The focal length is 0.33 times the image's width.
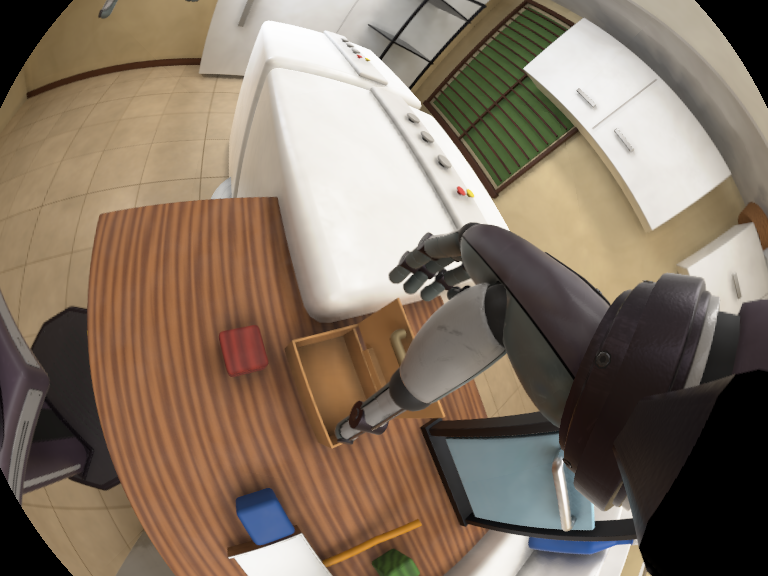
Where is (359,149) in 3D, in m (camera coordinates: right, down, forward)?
(-0.049, -0.276, 0.456)

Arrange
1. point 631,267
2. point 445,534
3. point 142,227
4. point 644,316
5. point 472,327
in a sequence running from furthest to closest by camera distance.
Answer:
1. point 631,267
2. point 445,534
3. point 142,227
4. point 472,327
5. point 644,316

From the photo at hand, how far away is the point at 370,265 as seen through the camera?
13.67 inches

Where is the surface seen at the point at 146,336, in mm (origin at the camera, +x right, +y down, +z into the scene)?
(-285, 58, 208)

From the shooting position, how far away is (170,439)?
17.9cm

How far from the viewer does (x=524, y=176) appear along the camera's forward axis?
6.825 ft

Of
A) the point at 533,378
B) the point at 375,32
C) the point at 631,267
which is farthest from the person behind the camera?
the point at 375,32

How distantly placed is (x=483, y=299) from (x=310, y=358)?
0.28 m

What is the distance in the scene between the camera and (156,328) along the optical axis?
22.0 cm

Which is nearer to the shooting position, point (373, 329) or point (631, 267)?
point (373, 329)

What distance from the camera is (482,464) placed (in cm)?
27.8

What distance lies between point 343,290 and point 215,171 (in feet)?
4.68

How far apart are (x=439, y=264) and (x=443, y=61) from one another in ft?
12.39

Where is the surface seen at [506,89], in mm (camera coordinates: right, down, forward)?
(1306, -2117, 1921)

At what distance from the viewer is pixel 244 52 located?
1320mm

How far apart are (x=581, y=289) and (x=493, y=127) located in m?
2.95

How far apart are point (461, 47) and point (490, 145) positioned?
1.59 metres

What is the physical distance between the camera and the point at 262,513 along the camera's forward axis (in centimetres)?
16.5

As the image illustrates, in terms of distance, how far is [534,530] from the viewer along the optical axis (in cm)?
20.0

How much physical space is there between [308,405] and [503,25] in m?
3.78

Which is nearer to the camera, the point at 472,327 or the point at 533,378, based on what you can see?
the point at 533,378

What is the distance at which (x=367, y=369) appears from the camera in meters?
0.32

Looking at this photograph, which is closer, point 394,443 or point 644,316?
point 644,316
